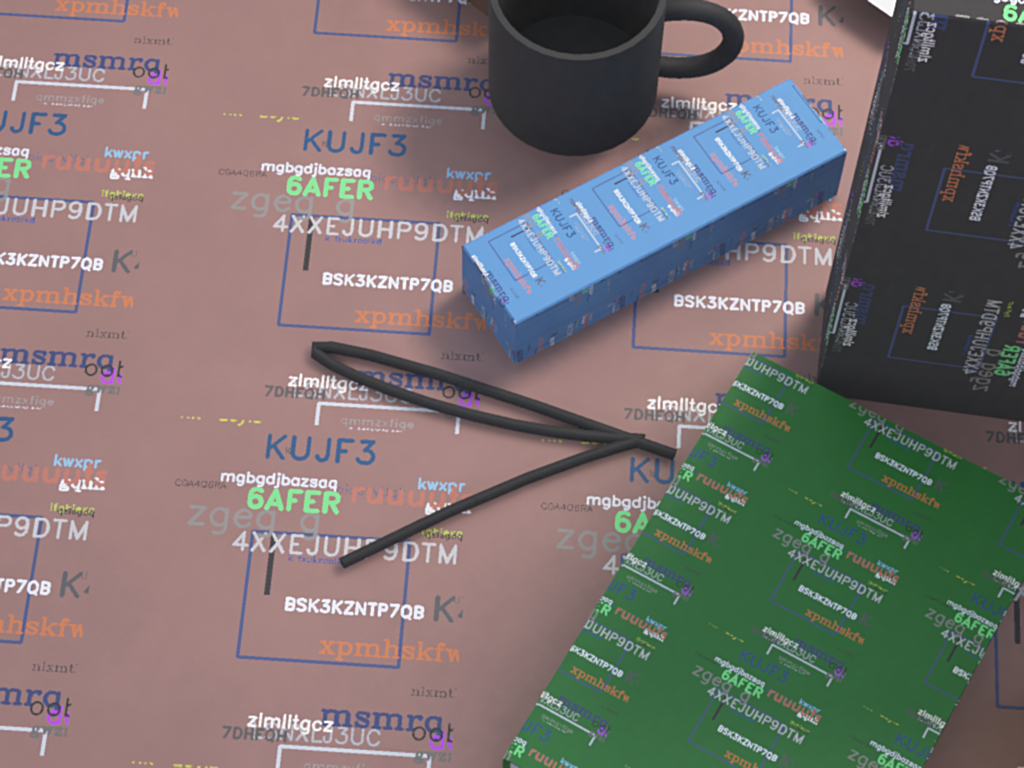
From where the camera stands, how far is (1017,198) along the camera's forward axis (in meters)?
0.959

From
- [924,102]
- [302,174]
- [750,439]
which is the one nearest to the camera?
[924,102]

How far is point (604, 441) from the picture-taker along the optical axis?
3.627 ft

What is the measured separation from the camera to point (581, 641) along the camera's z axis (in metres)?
1.033

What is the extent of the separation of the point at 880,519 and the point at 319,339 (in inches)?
10.24

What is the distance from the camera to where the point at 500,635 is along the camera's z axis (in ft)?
3.502

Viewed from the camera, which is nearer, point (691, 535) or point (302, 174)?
point (691, 535)

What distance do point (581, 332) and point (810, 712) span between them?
211mm

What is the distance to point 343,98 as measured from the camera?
46.85 inches

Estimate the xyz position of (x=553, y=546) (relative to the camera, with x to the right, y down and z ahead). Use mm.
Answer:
(18, 69, 1086)

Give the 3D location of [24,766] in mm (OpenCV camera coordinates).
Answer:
(-198, 156, 1039)

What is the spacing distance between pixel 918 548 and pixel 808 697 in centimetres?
8.2

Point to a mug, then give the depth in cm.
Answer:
[595,84], 112.6 cm

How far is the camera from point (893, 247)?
3.291 feet

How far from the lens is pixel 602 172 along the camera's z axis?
1.173 m

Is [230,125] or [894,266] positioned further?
[230,125]

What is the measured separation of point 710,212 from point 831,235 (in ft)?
0.232

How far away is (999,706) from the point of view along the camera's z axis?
1.055 meters
